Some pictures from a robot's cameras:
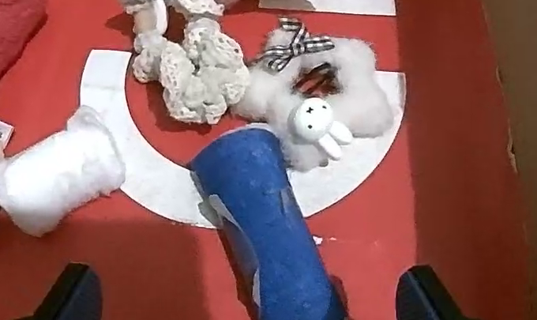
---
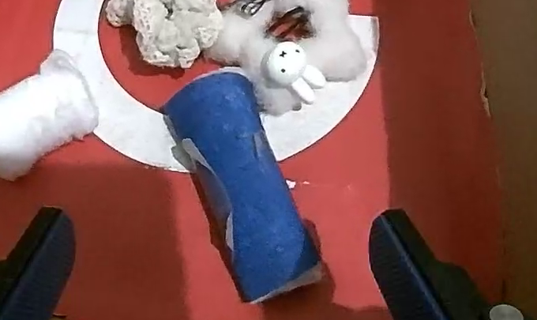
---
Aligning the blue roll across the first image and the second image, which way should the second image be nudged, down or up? down
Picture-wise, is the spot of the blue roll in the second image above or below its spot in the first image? above
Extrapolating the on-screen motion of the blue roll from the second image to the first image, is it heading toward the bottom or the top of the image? the bottom
